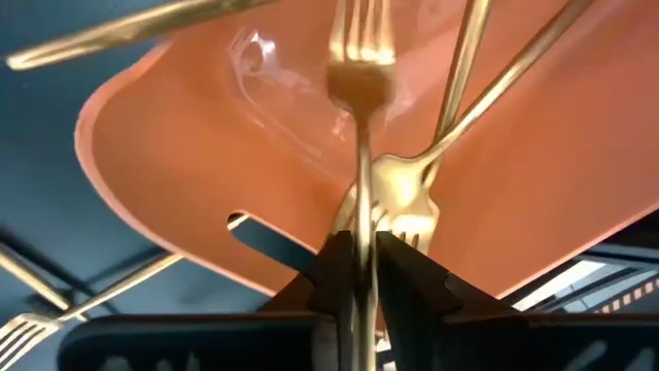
**Question:** Robot gripper question: is the fork at (28, 328) more than 20 cm from the fingertips in a straight line?
**Answer:** yes

**Question:** With the thin gold utensil handle at (12, 264) held still, would the gripper need to move right to line up with it?
**Answer:** no

**Question:** Say the robot moves its gripper 17 cm forward in the direction it's pointing. Would the fingertips end up short of where they'd be level with the thin gold utensil handle at (12, 264)?
**Answer:** no

